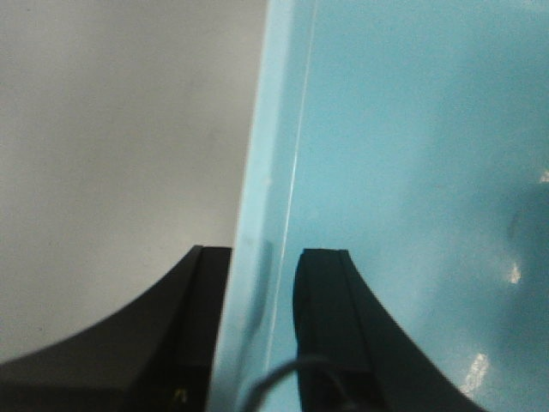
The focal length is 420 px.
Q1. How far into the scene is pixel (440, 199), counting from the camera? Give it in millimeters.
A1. 200mm

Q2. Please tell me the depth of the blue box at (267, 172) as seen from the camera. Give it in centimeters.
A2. 21.7cm

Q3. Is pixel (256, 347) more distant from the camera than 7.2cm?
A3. yes

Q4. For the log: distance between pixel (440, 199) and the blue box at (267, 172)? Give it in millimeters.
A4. 84mm

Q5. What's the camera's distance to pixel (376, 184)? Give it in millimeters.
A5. 205mm

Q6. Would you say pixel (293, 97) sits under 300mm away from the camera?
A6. yes

